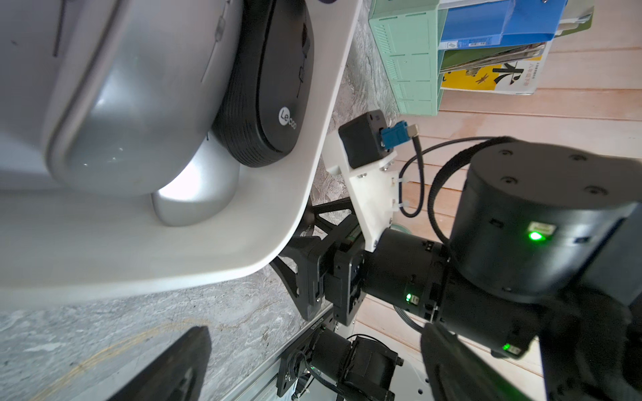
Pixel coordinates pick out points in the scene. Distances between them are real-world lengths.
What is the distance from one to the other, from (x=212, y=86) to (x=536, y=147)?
0.556 ft

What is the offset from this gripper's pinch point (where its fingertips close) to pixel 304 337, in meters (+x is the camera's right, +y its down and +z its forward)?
(-0.018, 0.149, 0.268)

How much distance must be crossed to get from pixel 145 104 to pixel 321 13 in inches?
5.40

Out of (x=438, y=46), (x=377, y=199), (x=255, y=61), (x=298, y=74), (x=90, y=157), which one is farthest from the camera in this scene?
(x=438, y=46)

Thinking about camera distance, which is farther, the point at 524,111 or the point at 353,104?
the point at 524,111

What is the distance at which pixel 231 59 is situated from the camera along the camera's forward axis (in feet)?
0.329

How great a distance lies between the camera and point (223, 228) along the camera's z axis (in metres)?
0.144

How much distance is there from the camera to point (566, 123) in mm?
480

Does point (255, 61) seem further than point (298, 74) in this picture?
No

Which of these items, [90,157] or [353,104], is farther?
[353,104]

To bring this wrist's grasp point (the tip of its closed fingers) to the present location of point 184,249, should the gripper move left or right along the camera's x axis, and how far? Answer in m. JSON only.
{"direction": "left", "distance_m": 0.066}

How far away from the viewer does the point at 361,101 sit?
1.183 ft

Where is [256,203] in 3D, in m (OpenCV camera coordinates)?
(-0.042, -0.001, 0.161)

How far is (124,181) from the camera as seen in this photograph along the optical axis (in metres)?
0.078

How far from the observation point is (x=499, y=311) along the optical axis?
0.127m

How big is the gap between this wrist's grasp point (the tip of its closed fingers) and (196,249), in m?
0.072

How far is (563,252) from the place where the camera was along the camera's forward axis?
9.6 centimetres

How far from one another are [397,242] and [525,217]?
0.290ft

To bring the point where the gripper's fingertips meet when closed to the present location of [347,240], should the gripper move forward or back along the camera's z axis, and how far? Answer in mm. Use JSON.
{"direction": "forward", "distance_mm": 80}

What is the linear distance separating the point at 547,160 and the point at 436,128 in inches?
21.52

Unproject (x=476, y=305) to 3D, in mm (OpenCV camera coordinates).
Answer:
(96, 56, 133)

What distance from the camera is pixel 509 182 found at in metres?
0.108

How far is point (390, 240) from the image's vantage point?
0.181 metres

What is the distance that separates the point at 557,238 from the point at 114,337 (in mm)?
231

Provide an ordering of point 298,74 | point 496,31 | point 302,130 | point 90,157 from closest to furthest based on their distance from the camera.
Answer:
1. point 90,157
2. point 298,74
3. point 302,130
4. point 496,31

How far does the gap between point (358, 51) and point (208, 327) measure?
0.354 metres

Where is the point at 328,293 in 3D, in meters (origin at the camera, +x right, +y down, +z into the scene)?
(0.010, 0.062, 0.170)
